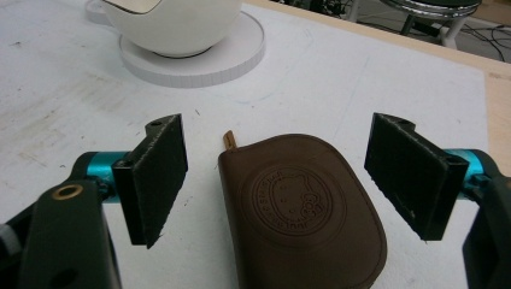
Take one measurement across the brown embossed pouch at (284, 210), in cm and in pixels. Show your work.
Real size ≈ 8.4 cm
Endpoints: (227, 210), (374, 210)
Size in pixels = 374 - 227 = 147 px
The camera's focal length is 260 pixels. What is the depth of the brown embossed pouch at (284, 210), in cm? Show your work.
Depth = focal length · real size / size in pixels = 260 · 8.4 / 147 = 14.9 cm
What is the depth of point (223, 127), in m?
0.225
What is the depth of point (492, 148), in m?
0.228
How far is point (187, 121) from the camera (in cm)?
22.8
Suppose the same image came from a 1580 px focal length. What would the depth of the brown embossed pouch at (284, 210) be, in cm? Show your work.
Depth = focal length · real size / size in pixels = 1580 · 8.4 / 147 = 90.3 cm
